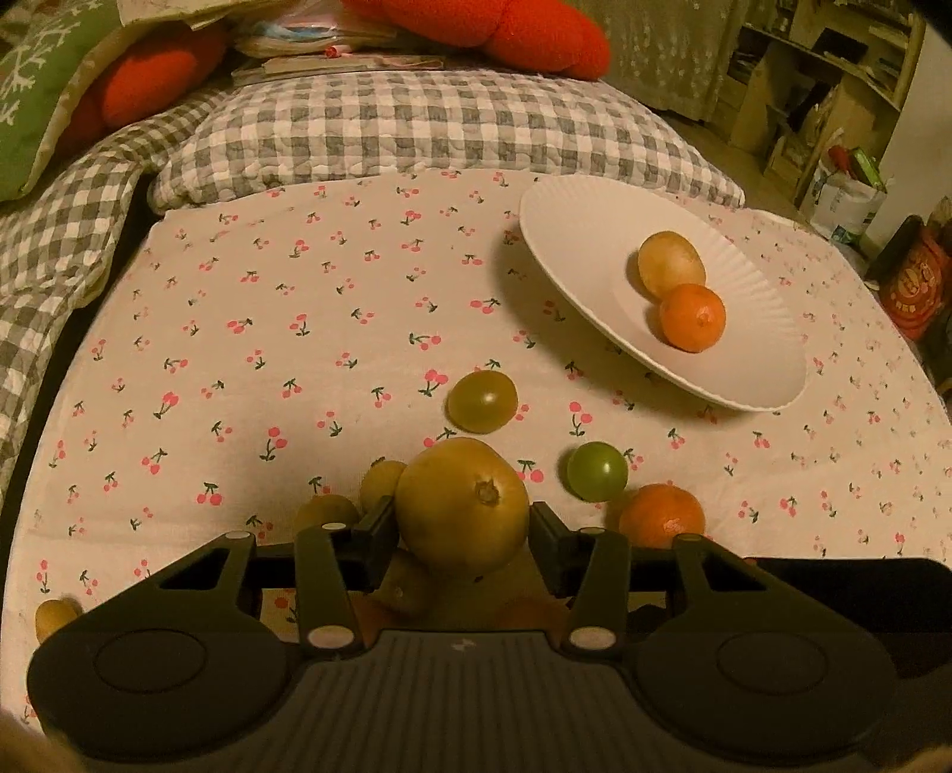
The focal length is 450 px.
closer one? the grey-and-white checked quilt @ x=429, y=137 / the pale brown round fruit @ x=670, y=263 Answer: pale brown round fruit
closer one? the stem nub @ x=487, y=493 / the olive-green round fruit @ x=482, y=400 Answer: stem nub
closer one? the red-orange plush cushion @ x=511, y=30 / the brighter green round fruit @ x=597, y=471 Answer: brighter green round fruit
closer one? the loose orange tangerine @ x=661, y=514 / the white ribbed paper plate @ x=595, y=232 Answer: loose orange tangerine
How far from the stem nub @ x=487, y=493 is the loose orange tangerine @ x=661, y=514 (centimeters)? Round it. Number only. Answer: 8
